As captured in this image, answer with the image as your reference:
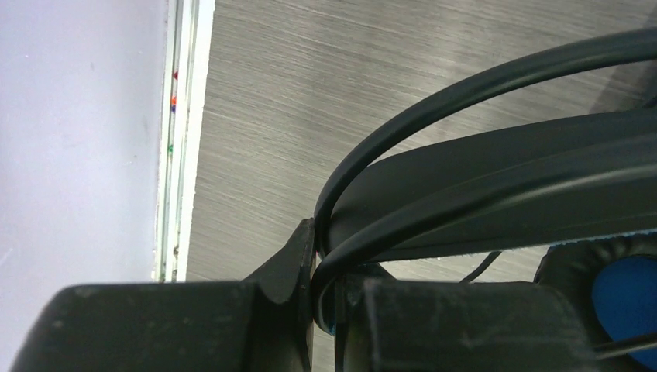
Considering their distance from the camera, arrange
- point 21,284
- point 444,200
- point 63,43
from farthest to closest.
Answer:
point 21,284, point 63,43, point 444,200

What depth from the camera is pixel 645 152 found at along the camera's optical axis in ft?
0.208

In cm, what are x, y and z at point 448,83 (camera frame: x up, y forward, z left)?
(9.4, 29.8, -10.8)

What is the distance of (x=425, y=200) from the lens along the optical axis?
0.082m

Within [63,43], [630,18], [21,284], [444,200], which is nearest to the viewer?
[444,200]

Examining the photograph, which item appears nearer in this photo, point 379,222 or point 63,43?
point 379,222

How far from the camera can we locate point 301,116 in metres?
0.341

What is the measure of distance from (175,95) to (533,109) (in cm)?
38.2

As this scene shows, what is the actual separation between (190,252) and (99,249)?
0.106m

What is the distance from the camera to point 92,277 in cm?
41.2

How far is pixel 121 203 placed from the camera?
1.367ft

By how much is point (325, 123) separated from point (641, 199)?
0.937ft

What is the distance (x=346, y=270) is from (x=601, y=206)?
2.31 inches

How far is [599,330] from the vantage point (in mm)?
162

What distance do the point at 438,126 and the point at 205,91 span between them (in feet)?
0.794

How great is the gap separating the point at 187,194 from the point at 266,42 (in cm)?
20.8

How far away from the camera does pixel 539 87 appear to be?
0.282 m

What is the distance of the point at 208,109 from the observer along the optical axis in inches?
14.29

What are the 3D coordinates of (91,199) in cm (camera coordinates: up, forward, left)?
(-1.3, 37.0, 26.4)

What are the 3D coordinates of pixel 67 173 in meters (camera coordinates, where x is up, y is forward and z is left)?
(0.014, 0.329, 0.259)

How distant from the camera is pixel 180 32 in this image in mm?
371

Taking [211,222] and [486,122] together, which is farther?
[211,222]

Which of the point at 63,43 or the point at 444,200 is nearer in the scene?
the point at 444,200
